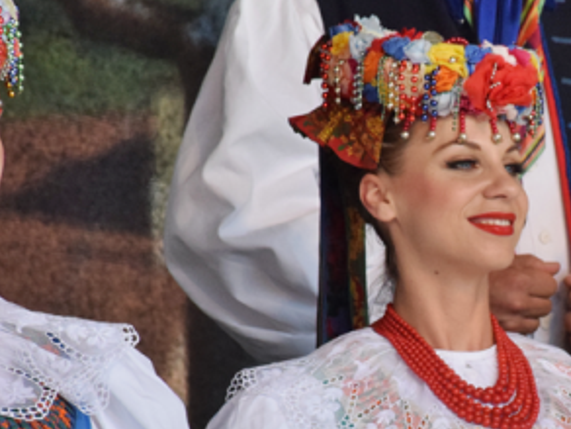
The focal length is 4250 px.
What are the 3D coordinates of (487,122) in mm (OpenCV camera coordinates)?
(310, -141, 6522)

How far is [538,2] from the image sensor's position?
784 centimetres

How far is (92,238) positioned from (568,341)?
2.03 meters

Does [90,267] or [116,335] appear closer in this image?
[116,335]

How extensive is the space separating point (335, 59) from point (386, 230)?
283 mm

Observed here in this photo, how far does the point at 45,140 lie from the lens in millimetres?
9146

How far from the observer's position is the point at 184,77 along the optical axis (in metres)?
9.42

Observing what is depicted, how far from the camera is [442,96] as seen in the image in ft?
21.1

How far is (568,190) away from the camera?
7.70m

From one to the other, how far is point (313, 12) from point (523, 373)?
4.78 feet

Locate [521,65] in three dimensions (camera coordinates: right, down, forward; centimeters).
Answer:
(36, -23, 653)

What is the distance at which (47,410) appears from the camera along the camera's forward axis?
5.85 meters

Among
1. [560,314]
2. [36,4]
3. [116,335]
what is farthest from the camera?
[36,4]

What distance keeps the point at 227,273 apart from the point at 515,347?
0.90 metres

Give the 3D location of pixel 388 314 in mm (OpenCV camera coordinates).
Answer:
(158, 154, 6564)

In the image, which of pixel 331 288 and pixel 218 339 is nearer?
pixel 331 288

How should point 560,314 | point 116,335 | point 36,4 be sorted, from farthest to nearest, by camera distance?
point 36,4, point 560,314, point 116,335

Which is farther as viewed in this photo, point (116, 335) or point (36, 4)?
point (36, 4)

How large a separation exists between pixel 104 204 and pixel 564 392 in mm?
2852

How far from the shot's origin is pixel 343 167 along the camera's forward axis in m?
6.67

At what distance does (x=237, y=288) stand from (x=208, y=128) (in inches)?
17.2

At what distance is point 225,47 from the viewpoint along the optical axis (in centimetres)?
768

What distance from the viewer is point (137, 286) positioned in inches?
363
